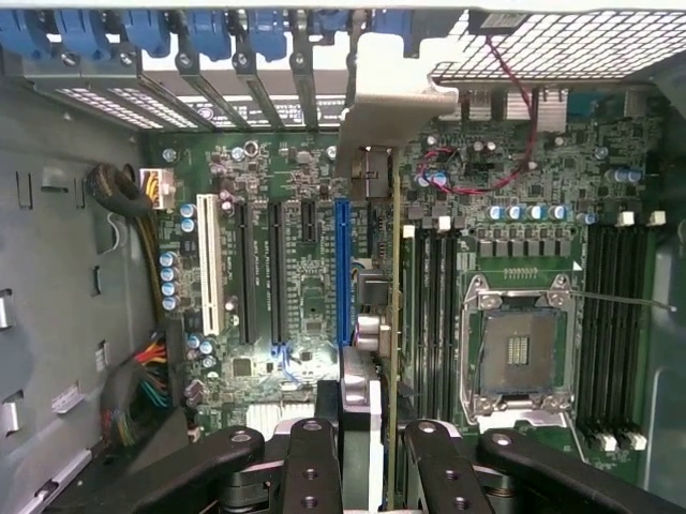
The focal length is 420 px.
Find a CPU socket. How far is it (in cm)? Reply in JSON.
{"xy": [518, 331], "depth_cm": 27.7}
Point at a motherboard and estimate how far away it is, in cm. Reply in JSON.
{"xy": [277, 256], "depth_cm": 26.6}
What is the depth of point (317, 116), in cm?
22.4
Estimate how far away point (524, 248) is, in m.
0.27
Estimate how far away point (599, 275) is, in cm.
27.5
